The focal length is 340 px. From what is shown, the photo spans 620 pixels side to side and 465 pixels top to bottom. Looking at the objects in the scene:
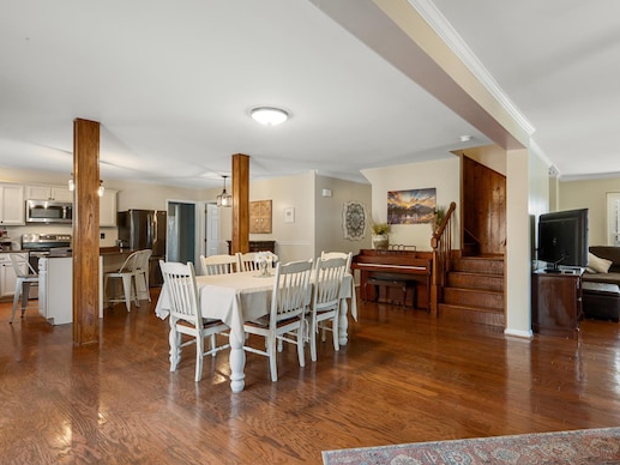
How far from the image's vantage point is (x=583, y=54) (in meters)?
2.22

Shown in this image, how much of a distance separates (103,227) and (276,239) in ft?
11.5

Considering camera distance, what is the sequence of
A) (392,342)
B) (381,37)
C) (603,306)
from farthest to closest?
(603,306) → (392,342) → (381,37)

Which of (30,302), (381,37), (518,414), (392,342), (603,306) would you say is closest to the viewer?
(381,37)

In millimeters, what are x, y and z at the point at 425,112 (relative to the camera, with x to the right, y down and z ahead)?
(1190, -1242, 3408)

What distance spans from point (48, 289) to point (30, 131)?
1942mm

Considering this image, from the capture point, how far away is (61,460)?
1909mm

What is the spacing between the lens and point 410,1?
1.68 metres

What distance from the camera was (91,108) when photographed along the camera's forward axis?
11.4ft

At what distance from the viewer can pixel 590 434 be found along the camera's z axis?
197cm

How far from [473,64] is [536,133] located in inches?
93.6

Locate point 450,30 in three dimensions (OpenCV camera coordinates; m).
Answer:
(0.86, -1.23, 1.99)

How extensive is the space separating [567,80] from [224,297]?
3268 mm

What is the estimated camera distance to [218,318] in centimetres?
282

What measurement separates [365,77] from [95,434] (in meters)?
3.00

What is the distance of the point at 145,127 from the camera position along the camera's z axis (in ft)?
13.4

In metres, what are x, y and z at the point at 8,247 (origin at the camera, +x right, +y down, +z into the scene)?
(-5.22, 0.24, 6.33)

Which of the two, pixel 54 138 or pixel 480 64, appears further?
pixel 54 138

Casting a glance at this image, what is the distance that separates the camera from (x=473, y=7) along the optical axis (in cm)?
179

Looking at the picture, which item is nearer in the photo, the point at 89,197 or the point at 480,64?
the point at 480,64

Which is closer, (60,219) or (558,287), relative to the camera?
(558,287)

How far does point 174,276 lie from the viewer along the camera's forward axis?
2.94m

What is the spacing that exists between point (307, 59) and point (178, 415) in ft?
8.40
